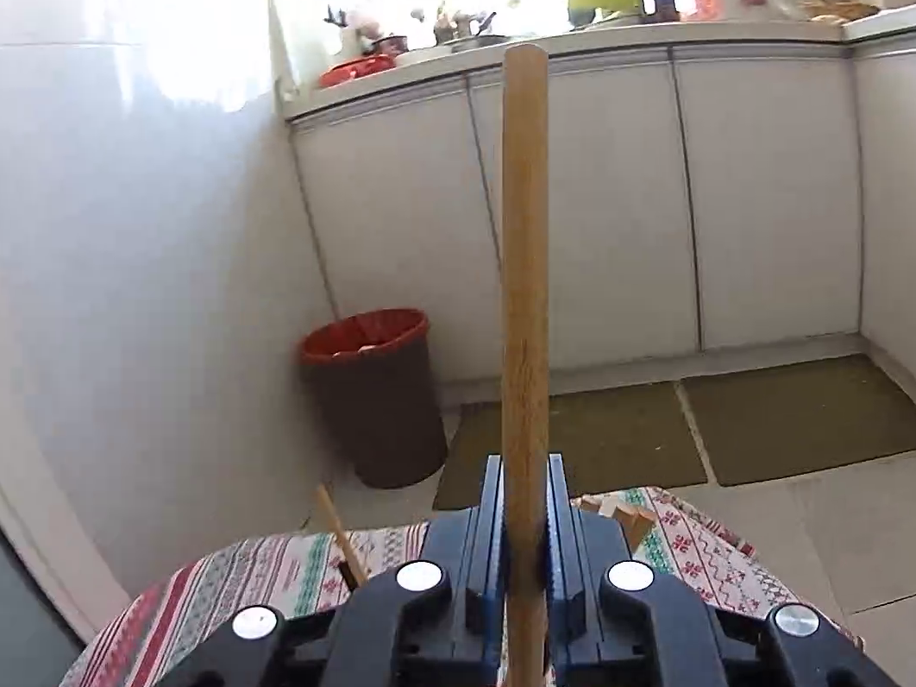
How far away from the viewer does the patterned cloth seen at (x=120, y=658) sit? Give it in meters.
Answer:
Looks like 0.315 meters.
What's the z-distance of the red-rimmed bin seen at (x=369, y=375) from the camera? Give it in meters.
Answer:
The red-rimmed bin seen at (x=369, y=375) sits about 0.898 meters away.
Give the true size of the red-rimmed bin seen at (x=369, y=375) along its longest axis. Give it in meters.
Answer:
I'd say 0.369 meters.
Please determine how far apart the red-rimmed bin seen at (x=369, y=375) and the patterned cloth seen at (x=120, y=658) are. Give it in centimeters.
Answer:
I'd say 63.7 centimeters.
